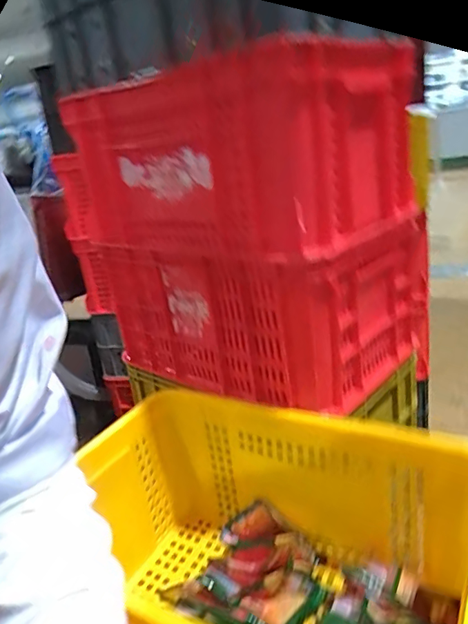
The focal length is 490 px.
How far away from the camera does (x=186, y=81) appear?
0.663 metres

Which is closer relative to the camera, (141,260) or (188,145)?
(188,145)

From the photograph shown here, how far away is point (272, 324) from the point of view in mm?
705

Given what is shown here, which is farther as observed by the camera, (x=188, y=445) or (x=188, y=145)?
(x=188, y=445)

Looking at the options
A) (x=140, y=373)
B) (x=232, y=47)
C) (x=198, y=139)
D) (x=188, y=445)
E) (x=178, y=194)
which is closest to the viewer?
(x=232, y=47)

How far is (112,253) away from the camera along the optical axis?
36.03 inches

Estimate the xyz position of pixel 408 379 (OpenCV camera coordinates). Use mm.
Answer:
(317, 124, 894)

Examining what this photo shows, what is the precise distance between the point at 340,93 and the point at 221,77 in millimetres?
155

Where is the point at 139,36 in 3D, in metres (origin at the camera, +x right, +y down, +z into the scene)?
(-0.133, -0.388, 0.693)

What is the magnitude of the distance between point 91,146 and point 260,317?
435mm

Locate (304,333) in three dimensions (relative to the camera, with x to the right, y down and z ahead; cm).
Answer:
(9.7, 2.9, 68.0)

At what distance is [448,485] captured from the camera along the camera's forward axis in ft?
1.983

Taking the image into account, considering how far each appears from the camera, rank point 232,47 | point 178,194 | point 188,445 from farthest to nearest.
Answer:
point 188,445 → point 178,194 → point 232,47

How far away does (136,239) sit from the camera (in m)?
0.851

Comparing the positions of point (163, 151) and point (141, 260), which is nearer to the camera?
point (163, 151)

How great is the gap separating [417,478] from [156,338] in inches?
20.00

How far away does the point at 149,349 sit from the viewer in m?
0.952

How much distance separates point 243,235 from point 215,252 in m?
0.073

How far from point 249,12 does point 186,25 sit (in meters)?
0.124

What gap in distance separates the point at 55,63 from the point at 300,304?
1.946 ft

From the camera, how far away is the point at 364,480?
690mm

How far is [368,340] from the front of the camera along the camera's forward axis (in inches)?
32.49

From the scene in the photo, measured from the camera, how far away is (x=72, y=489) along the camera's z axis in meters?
0.293
